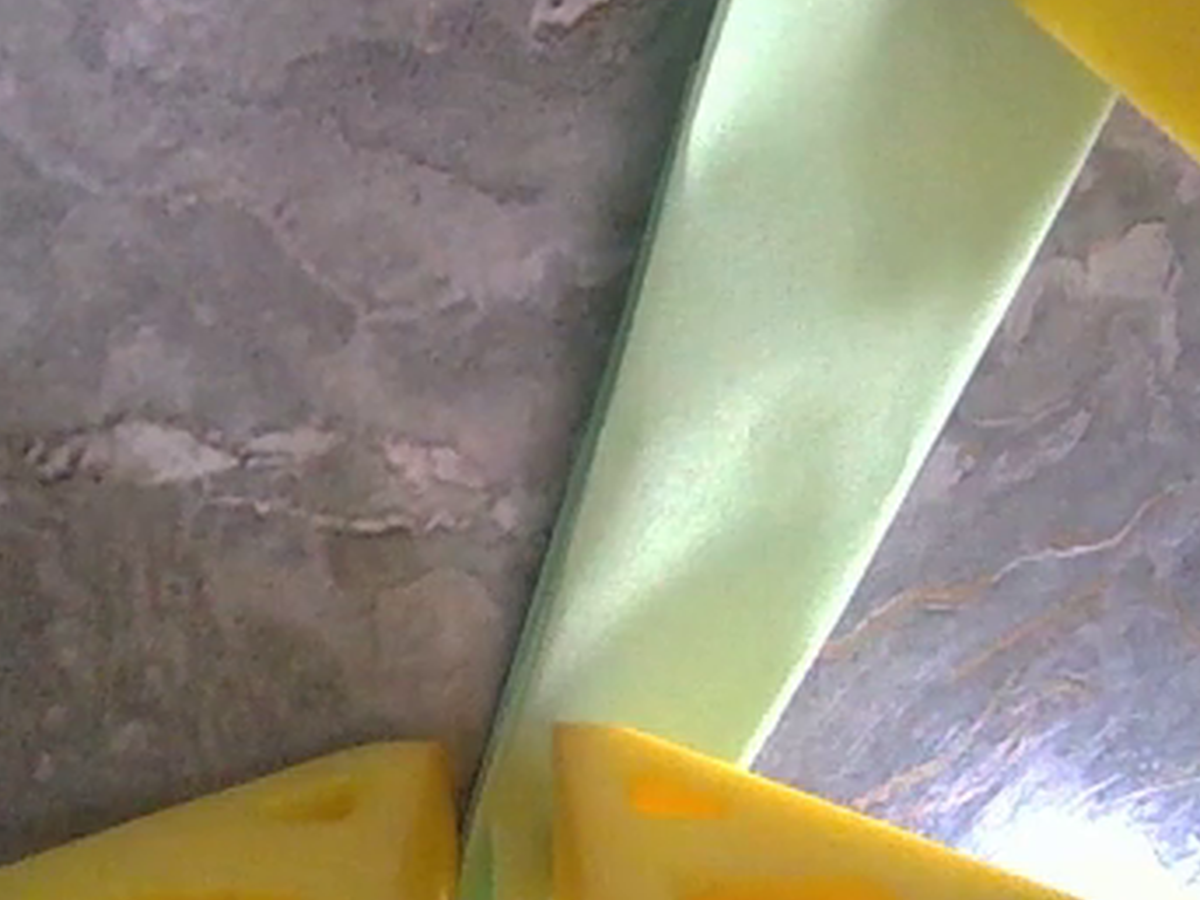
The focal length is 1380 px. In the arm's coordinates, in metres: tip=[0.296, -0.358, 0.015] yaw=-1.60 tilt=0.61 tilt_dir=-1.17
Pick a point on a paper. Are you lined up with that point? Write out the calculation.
Paper: pixel (862, 218)
Where the gripper would land if it went straight down: (477, 806)
Offset right in the image ≈ 0.030 m
Offset up in the image ≈ 0.038 m
Image right, in the arm's axes = (cos(yaw), sin(yaw)) = (cos(-1.60), sin(-1.60)) = (-0.029, -1.000)
Image up, in the arm's axes = (-sin(yaw), cos(yaw)) = (1.000, -0.029)
Move = offset right * image right + offset up * image up = 0.030 * (-0.029, -1.000) + 0.038 * (1.000, -0.029) = (0.037, -0.031) m
Goal = tip + move = (0.296, -0.358) + (0.037, -0.031) = (0.333, -0.389) m
Length of the move = sqrt(0.037^2 + (-0.031)^2) = 0.048 m
Lined up (within 0.02 m)? 0.048 >= 0.02, so no
